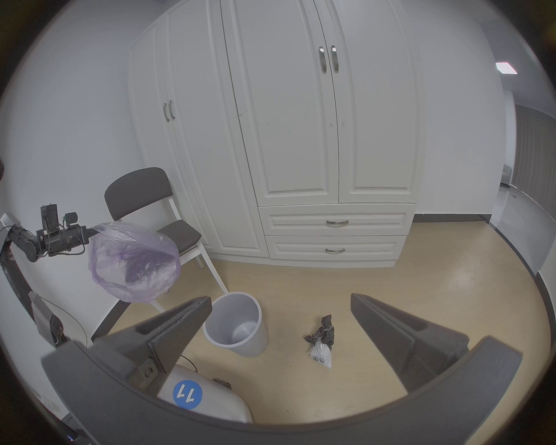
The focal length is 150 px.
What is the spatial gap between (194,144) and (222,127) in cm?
19.1

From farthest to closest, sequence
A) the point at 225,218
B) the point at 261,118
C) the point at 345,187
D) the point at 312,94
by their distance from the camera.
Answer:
the point at 225,218 → the point at 345,187 → the point at 261,118 → the point at 312,94

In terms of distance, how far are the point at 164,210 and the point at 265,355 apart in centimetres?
114.5

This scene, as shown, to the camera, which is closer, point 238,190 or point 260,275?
point 238,190

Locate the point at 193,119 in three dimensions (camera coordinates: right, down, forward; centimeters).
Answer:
(-41.4, -50.7, 58.9)

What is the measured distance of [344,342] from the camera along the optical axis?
51.3cm

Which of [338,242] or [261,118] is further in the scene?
[338,242]

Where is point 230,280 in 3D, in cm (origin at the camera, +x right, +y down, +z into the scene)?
(-31.5, 38.4, 93.5)

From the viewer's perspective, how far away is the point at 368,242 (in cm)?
73.2

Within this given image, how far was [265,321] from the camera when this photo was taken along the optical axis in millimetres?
671

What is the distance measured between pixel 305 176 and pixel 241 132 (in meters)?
0.35

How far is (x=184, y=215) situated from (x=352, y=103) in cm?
113.5

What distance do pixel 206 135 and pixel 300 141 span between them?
1.490 feet

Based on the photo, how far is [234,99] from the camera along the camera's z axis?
51.5 cm

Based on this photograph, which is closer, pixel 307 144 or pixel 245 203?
pixel 307 144

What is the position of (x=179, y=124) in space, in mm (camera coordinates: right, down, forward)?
(-518, -516, 611)

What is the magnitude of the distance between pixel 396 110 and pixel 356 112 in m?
0.17

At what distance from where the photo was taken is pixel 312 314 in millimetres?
665

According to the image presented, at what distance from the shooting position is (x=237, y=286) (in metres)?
0.89

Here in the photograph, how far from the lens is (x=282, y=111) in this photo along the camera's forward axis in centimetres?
51.2

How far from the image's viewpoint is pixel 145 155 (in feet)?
2.48

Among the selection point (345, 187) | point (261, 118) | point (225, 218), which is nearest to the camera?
point (261, 118)

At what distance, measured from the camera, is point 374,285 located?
727mm
